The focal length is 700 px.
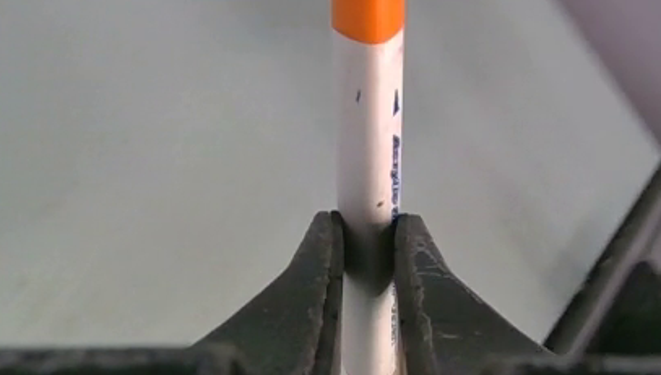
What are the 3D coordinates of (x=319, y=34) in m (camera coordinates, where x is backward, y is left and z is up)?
(-0.482, 0.007, 0.106)

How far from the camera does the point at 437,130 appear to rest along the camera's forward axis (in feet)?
1.685

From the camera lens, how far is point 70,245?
1.089 feet

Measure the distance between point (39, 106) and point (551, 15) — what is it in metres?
0.517

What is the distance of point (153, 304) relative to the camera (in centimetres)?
34.3

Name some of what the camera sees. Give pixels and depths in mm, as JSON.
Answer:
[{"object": "orange pen", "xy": [369, 137], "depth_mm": 126}]

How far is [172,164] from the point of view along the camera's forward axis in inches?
14.89

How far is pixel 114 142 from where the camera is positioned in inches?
14.32

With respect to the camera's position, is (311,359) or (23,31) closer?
(311,359)

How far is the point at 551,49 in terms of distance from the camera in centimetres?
66.1

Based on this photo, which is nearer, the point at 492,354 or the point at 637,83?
the point at 492,354

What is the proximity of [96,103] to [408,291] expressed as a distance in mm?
303

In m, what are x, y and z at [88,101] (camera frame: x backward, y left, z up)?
(-0.365, 0.123, 0.045)

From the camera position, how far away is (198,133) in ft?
1.296

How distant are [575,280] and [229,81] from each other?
0.309 meters

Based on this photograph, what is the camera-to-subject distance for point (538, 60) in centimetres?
63.9

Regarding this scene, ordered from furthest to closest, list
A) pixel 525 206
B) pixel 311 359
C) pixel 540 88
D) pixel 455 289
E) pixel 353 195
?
1. pixel 540 88
2. pixel 525 206
3. pixel 353 195
4. pixel 455 289
5. pixel 311 359

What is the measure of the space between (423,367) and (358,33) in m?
0.061
